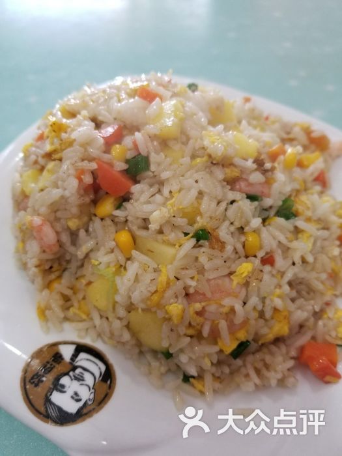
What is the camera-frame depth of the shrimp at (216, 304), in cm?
14.7
